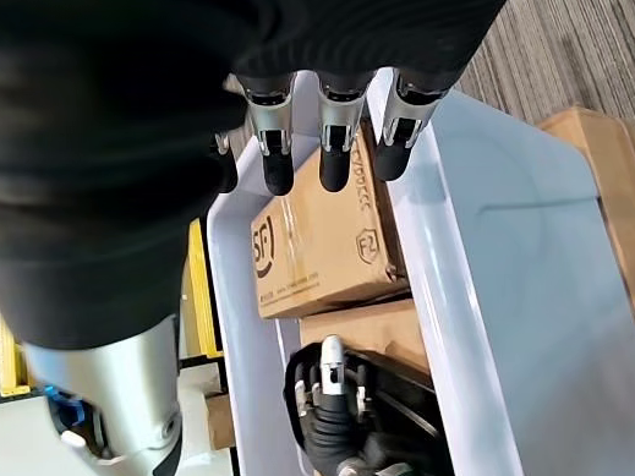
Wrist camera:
Query: Depth-wise, which is further back, the point at (148, 405) or the point at (282, 300)?
a) the point at (282, 300) b) the point at (148, 405)
Result: a
Query: So which is further, the point at (523, 15) or the point at (417, 45)?
a) the point at (417, 45) b) the point at (523, 15)
Result: b
Query: Camera distance of the point at (474, 360)?
a) 44 mm b) 393 mm c) 91 mm d) 190 mm
Result: d
Query: How far is it from the point at (417, 45) over to the point at (472, 321)?
a) 77 mm b) 108 mm c) 152 mm d) 215 mm
Result: c
Query: Distance of the point at (575, 290) from the lens?
a) 494 mm b) 302 mm
Result: b
Query: The point at (472, 321) is how far from the camera?
a) 194 mm b) 351 mm
Result: a
Query: Estimate the true distance between the point at (282, 300) and the point at (575, 290).
a) 138 mm b) 539 mm c) 273 mm
Result: c
Query: Estimate how far the point at (474, 360) lies from the point at (148, 405) in the physical scene.
a) 295 mm b) 157 mm c) 83 mm d) 555 mm
Result: b
